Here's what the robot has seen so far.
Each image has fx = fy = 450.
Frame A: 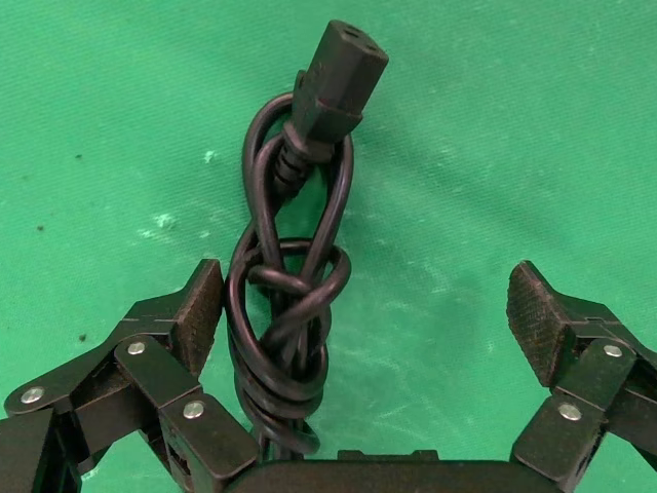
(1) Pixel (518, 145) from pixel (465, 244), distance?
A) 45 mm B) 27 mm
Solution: A) 45 mm
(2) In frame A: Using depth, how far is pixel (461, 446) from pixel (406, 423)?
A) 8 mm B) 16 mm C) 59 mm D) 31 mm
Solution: D) 31 mm
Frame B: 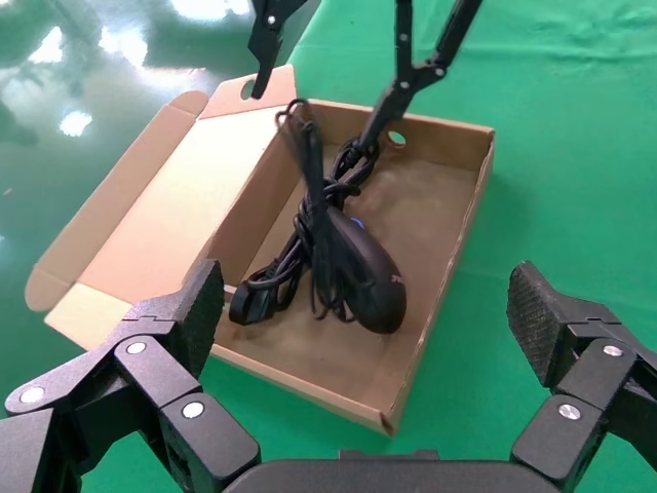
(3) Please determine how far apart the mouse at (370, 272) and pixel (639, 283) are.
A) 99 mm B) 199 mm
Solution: B) 199 mm
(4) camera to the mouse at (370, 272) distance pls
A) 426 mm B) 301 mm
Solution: B) 301 mm
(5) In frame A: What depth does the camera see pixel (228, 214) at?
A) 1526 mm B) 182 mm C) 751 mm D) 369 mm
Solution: B) 182 mm
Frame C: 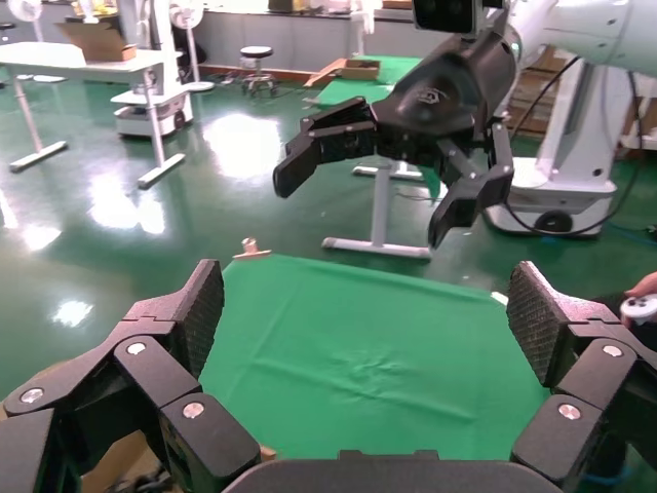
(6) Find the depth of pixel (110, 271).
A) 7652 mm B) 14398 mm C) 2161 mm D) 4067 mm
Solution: C) 2161 mm
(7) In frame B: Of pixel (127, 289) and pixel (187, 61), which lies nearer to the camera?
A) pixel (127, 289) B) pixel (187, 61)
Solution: A) pixel (127, 289)
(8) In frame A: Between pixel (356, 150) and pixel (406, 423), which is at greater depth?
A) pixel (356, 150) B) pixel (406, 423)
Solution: B) pixel (406, 423)
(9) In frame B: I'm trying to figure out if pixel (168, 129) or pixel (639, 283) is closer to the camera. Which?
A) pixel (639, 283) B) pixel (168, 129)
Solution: A) pixel (639, 283)
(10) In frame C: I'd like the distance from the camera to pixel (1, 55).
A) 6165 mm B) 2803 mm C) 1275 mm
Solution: B) 2803 mm
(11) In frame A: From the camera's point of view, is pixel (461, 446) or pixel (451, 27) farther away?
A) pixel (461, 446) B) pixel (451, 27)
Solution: A) pixel (461, 446)
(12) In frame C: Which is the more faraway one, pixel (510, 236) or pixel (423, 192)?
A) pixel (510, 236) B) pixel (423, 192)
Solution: B) pixel (423, 192)
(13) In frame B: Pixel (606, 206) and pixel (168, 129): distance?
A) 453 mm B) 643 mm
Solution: A) 453 mm
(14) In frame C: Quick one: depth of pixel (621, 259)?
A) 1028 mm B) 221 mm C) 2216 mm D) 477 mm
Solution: C) 2216 mm
